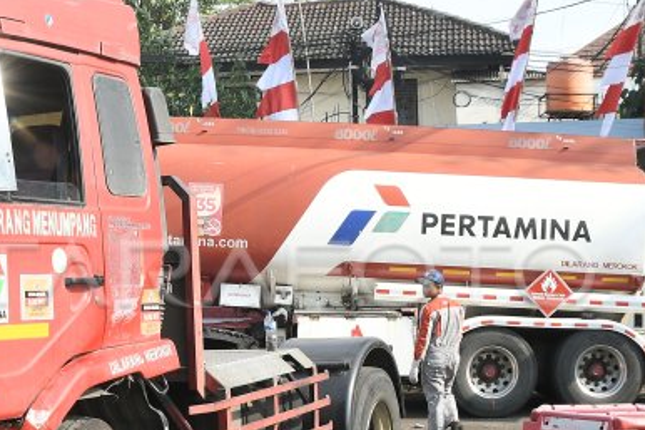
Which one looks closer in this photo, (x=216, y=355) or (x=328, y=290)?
(x=216, y=355)

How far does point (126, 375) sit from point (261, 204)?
33.2ft

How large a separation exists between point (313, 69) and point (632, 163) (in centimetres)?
2455

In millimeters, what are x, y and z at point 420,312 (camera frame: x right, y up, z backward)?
(1207, -1207, -15838)

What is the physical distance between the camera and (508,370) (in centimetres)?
1580

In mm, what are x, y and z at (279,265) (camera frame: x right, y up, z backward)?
(-535, -628, -15852)

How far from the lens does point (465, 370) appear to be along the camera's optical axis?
51.3 feet

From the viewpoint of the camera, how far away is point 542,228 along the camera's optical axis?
16144 millimetres

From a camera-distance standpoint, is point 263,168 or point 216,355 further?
point 263,168

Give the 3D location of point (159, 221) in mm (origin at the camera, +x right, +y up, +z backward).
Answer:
(-816, -32, -6299)

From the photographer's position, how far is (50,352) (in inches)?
206

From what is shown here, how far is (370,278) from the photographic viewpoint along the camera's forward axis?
52.2 feet

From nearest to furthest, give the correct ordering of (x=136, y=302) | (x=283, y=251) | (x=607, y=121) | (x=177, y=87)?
1. (x=136, y=302)
2. (x=283, y=251)
3. (x=607, y=121)
4. (x=177, y=87)

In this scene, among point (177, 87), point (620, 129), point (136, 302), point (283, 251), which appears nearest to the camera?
point (136, 302)

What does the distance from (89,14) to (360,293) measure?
33.6 feet

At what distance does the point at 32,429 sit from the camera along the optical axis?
4967 mm

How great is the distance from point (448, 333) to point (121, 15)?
7.50m

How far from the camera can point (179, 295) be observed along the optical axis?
675cm

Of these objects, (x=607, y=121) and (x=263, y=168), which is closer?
(x=263, y=168)

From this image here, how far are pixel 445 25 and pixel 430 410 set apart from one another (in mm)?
32053

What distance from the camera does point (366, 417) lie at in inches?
340

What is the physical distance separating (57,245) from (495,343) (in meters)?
10.9

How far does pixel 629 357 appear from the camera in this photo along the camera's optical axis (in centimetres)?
1592
